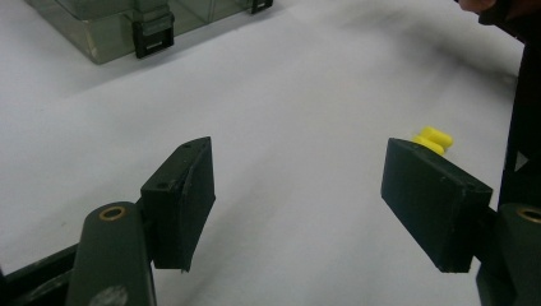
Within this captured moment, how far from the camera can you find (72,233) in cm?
11.8

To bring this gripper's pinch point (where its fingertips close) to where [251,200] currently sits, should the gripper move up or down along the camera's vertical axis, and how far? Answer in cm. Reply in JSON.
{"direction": "down", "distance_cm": 2.0}

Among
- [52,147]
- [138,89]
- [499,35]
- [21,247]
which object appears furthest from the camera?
[499,35]

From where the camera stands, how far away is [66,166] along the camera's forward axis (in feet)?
0.43

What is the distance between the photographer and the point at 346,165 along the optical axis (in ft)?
0.61

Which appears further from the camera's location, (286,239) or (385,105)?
(385,105)

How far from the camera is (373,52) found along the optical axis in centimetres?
27.8

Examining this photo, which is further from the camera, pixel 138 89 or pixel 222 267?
pixel 138 89

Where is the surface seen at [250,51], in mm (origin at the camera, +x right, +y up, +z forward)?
(-15, 81, 223)

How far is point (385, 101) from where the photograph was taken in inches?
9.37

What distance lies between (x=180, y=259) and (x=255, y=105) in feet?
0.45

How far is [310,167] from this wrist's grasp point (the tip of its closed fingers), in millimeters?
64

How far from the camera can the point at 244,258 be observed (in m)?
0.13

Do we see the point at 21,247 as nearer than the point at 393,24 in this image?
Yes

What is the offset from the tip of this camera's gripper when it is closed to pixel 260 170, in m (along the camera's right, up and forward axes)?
(-0.016, -0.004, 0.051)

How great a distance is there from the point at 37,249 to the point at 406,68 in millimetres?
314

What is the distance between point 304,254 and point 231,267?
38mm

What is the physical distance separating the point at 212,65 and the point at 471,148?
225mm

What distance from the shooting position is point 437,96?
266 mm

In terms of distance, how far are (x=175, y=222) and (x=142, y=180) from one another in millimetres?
83

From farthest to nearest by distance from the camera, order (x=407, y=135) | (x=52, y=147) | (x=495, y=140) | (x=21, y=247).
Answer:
(x=495, y=140), (x=407, y=135), (x=52, y=147), (x=21, y=247)

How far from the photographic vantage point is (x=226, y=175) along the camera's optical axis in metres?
0.15

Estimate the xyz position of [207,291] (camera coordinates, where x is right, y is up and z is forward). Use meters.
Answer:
(-0.027, -0.061, 0.121)

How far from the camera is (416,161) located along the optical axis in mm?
85

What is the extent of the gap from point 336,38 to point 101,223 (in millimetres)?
268

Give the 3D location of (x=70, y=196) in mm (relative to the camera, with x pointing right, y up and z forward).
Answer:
(-91, -21, 126)

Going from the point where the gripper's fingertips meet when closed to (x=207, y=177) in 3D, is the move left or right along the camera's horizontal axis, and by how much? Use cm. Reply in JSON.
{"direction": "left", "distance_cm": 3.1}
